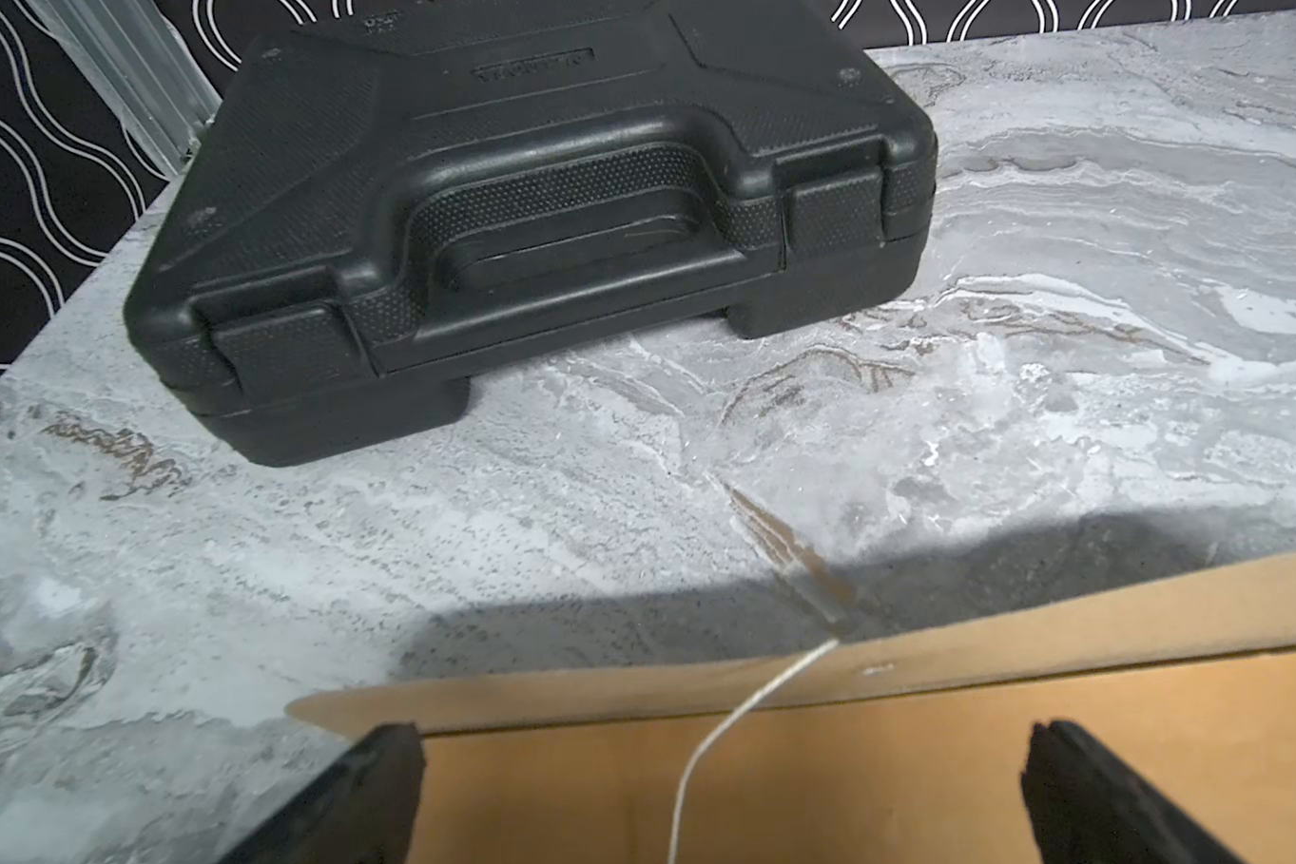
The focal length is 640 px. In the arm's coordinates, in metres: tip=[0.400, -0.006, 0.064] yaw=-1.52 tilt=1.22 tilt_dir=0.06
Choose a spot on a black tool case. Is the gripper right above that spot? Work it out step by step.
Black tool case: at (493, 178)
Where the gripper would land: (744, 838)
Offset right in the image ≈ -0.070 m
Offset up in the image ≈ 0.152 m
Image right, in the arm's axes = (cos(yaw), sin(yaw)) = (cos(-1.52), sin(-1.52)) = (0.051, -0.999)
Image up, in the arm's axes = (-sin(yaw), cos(yaw)) = (0.999, 0.051)
Move = offset right × image right + offset up × image up = -0.070 × (0.051, -0.999) + 0.152 × (0.999, 0.051) = (0.148, 0.078) m
Target = tip + move = (0.400, -0.006) + (0.148, 0.078) = (0.548, 0.072) m
Distance to move = √(0.148² + 0.078²) = 0.167 m
Lined up (within 0.02 m)? 0.167 ≥ 0.02, so no
